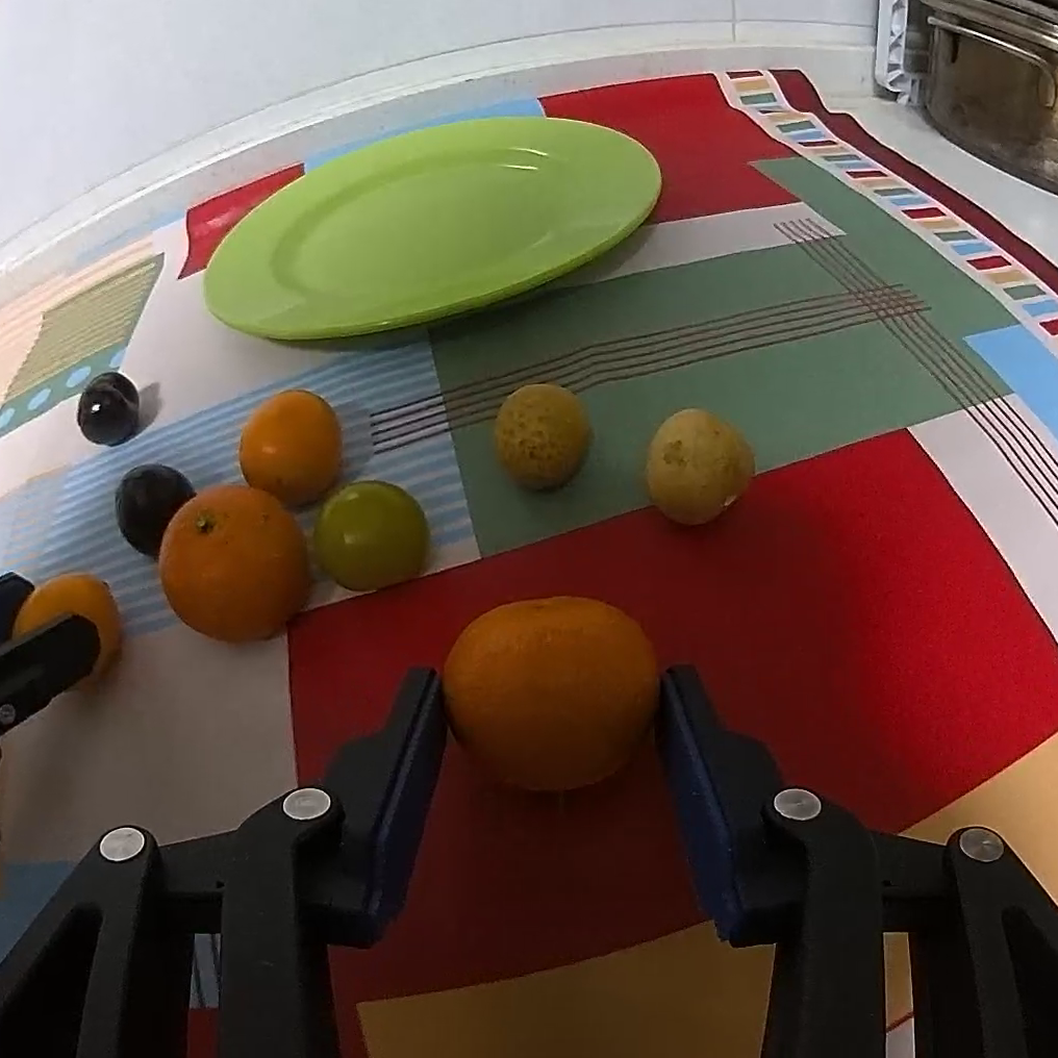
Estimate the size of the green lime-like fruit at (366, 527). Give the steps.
Actual span ≈ 2.7 cm
Edges: (353, 484), (385, 587)
Span in pixels = √((385 - 353)² + (587 - 484)²) = 108 px
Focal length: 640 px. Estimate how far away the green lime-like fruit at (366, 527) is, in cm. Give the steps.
Depth = focal length · actual span / span in pixels = 640 · 2.7 / 108 = 16.0 cm
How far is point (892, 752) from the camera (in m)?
0.118
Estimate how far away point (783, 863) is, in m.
0.068
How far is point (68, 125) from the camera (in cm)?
27.6
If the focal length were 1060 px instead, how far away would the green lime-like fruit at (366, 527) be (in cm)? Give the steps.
Depth = focal length · actual span / span in pixels = 1060 · 2.7 / 108 = 26.5 cm
